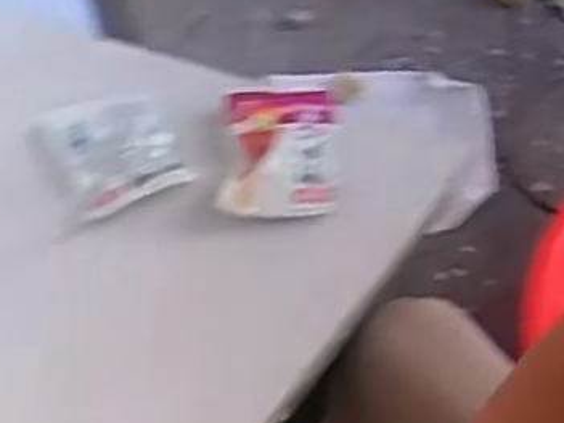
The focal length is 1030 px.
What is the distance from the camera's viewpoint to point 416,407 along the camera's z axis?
0.601 metres

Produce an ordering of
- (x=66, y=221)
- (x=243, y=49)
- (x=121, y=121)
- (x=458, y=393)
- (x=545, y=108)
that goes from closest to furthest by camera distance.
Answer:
(x=458, y=393) < (x=66, y=221) < (x=121, y=121) < (x=545, y=108) < (x=243, y=49)

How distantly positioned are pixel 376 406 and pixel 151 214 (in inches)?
8.01

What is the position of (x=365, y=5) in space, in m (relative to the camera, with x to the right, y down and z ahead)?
(0.139, -0.343, 1.706)

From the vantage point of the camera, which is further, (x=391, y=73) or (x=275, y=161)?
(x=391, y=73)

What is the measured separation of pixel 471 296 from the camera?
1.246m

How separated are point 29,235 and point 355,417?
9.82 inches

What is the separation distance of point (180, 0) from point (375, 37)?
1.052 ft

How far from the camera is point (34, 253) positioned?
68.8 cm

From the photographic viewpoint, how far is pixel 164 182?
70.8 centimetres

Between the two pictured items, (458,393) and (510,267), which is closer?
(458,393)

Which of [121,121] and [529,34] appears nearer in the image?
[121,121]

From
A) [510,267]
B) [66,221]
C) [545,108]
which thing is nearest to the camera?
[66,221]

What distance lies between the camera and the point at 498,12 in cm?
160.8

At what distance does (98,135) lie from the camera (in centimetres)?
76.8

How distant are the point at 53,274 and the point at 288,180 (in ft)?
0.536

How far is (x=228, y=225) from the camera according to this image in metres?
0.684

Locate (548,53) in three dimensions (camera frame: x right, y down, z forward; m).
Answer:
(0.406, -0.240, 1.537)

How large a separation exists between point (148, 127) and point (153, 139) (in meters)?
0.014

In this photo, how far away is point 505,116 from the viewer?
153.5 centimetres

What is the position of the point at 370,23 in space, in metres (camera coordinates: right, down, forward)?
(0.147, -0.314, 1.707)

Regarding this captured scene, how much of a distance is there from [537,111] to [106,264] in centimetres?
96.3

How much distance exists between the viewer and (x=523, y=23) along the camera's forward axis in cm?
155.9
